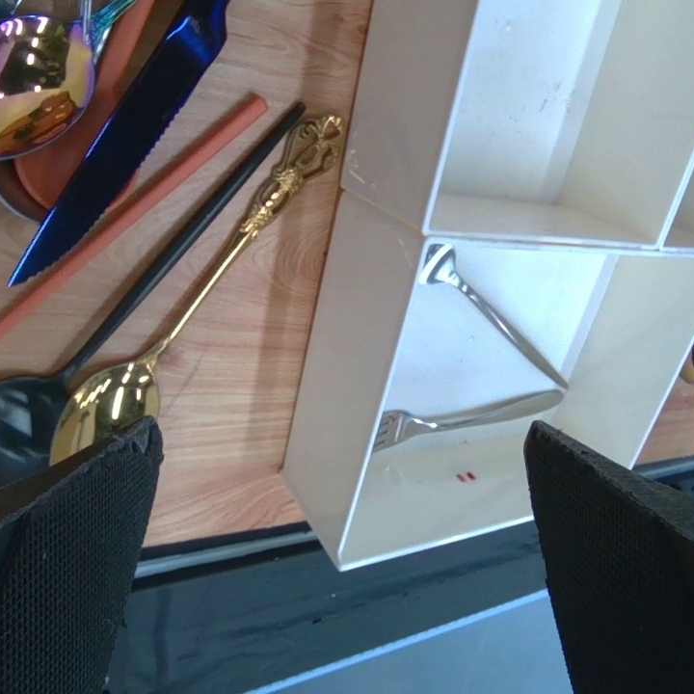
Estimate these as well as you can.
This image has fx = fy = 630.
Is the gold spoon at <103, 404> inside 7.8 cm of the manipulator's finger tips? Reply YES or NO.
NO
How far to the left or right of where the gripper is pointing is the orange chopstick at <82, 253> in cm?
left 10.4 cm
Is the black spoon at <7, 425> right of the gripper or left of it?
left
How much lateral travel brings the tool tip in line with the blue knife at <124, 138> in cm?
left 7.6 cm
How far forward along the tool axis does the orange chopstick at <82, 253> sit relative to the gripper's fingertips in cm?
10.7 cm
